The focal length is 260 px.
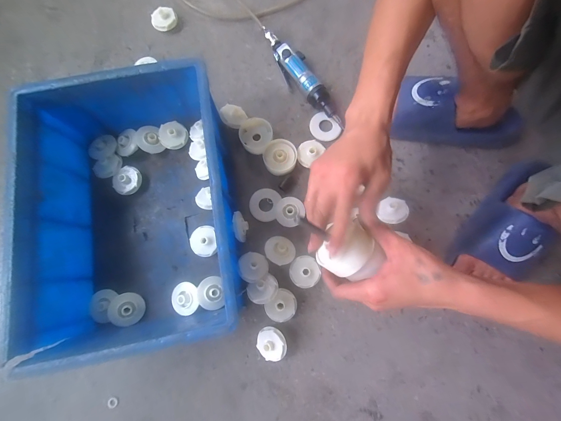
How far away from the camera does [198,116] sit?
0.513 metres

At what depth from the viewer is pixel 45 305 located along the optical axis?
1.224ft

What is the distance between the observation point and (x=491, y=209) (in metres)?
0.445

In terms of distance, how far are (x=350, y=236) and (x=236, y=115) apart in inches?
13.96

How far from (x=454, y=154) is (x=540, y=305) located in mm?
361

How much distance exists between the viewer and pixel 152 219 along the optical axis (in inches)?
19.08

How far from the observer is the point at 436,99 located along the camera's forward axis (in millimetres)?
447

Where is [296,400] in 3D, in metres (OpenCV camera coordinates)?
(0.027, 0.320, 0.427)

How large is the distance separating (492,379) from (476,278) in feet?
1.056

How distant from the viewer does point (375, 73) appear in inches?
11.93

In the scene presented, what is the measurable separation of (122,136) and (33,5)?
1.471ft

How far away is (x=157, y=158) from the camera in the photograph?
0.515 metres

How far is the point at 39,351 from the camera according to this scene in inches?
13.56

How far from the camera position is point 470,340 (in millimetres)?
472

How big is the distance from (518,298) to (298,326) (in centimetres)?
30.7

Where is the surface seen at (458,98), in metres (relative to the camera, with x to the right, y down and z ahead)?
(0.290, -0.182, 0.428)

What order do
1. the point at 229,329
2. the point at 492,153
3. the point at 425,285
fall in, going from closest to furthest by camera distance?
the point at 425,285, the point at 229,329, the point at 492,153

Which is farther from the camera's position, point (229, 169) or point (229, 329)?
point (229, 169)

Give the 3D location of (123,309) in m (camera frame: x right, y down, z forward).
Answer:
(-0.266, 0.168, 0.430)

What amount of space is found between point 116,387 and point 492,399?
0.642 m

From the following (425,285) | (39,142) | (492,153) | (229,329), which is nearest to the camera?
(425,285)

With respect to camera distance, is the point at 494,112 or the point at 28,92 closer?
the point at 28,92

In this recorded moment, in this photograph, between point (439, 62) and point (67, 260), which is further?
point (439, 62)
